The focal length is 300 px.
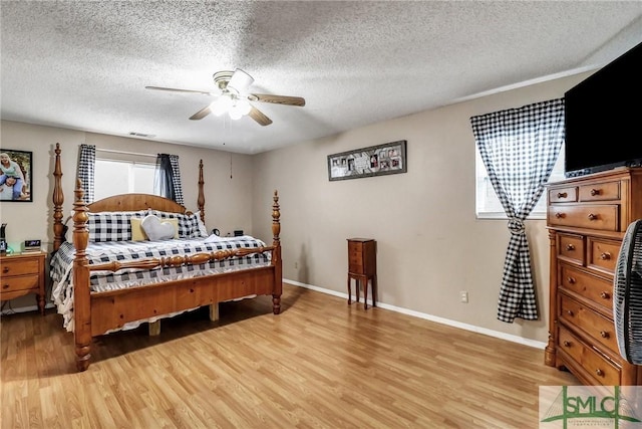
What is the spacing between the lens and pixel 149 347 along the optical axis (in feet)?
9.21

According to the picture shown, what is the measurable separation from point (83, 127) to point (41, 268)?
1.83 m

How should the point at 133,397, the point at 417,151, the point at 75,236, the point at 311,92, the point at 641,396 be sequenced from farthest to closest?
1. the point at 417,151
2. the point at 311,92
3. the point at 75,236
4. the point at 133,397
5. the point at 641,396

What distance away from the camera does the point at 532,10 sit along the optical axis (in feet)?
5.61

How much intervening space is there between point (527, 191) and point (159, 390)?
3324mm

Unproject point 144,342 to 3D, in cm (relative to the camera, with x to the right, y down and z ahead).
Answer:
(-168, 122, 292)

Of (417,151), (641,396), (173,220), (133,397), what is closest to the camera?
(641,396)

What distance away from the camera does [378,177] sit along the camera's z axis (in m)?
3.92

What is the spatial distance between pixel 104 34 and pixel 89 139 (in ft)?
9.88

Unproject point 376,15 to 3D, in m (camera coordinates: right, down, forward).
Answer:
(0.32, -1.14, 1.75)

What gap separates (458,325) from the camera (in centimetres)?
318

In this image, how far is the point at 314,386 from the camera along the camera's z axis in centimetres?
214

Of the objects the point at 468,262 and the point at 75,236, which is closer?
the point at 75,236

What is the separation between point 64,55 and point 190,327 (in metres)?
2.63

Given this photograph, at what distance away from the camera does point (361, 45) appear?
207 centimetres

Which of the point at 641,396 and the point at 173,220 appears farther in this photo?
the point at 173,220

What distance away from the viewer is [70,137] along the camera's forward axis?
161 inches

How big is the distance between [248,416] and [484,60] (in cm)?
293

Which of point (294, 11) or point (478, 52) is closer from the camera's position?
point (294, 11)

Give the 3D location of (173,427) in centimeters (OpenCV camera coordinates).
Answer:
(-84, 121, 174)

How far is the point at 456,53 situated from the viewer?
2.19 meters

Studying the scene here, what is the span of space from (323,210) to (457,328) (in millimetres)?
2392

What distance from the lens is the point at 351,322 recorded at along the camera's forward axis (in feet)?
11.1
